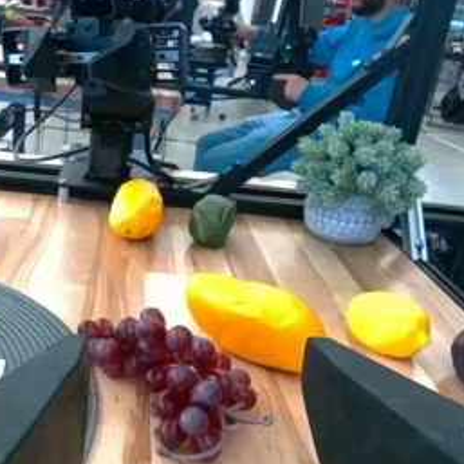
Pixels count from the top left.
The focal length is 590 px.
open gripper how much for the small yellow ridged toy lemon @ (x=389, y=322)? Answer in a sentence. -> The true width of the small yellow ridged toy lemon @ (x=389, y=322) is 6.2 cm.
